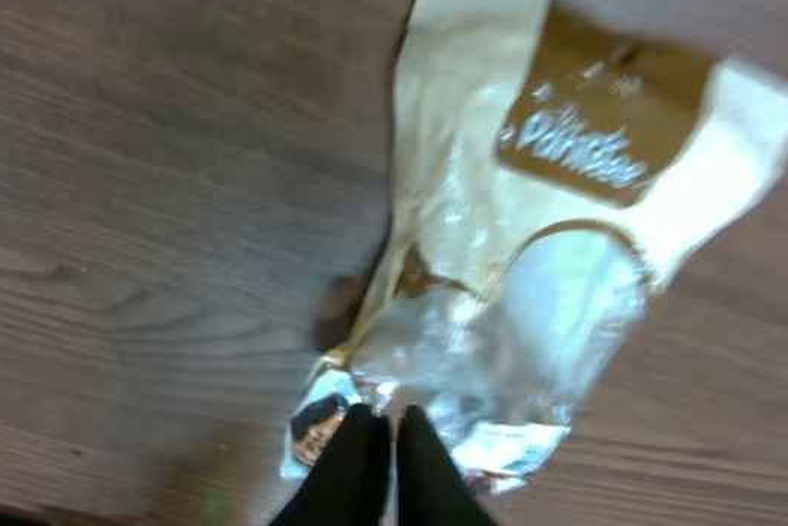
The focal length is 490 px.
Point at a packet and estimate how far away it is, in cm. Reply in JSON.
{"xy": [595, 141], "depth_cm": 17.4}
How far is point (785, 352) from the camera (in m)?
0.237
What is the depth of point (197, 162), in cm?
20.5
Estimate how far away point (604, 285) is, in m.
0.208
